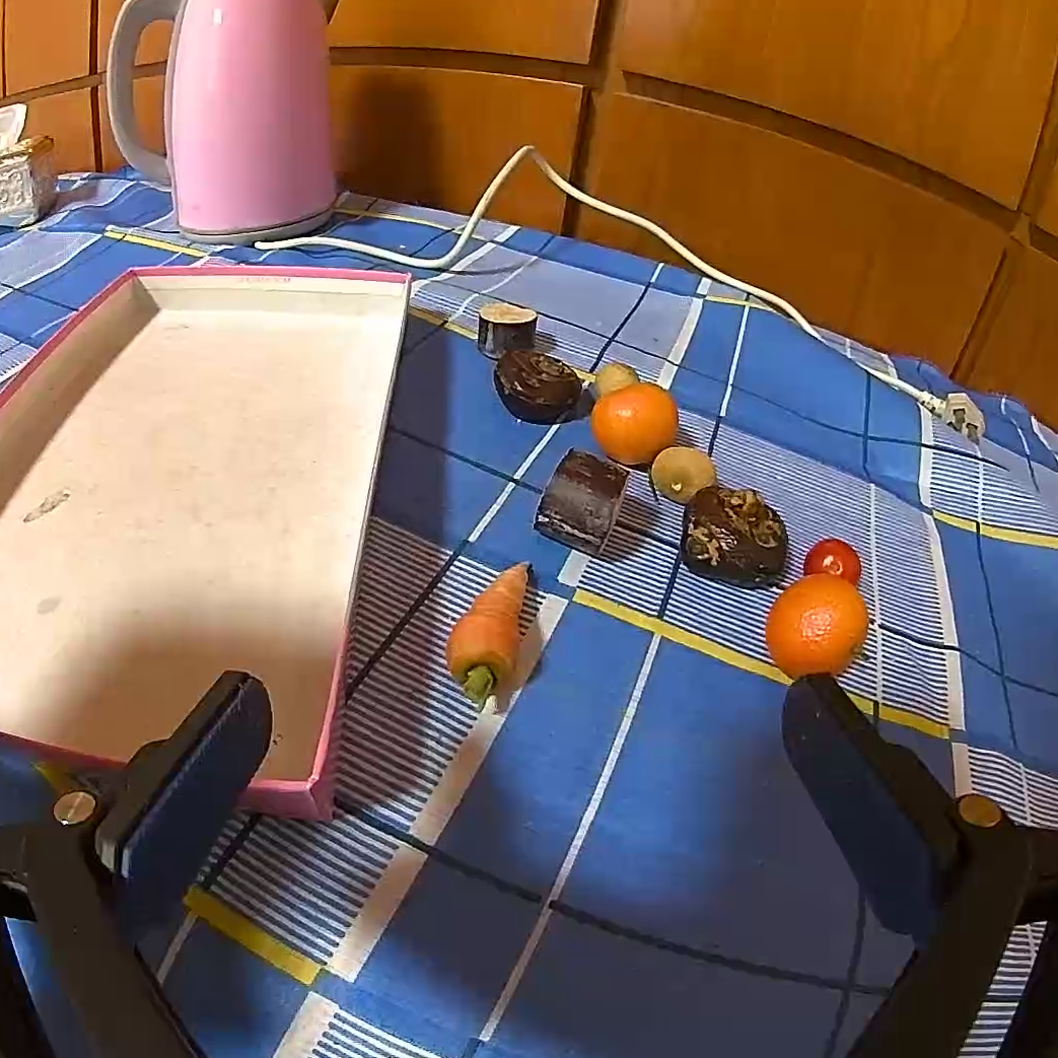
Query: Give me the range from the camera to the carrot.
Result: 18.8cm.
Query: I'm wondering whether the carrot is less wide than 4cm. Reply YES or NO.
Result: YES.
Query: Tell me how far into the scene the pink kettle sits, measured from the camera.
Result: 37.2cm.
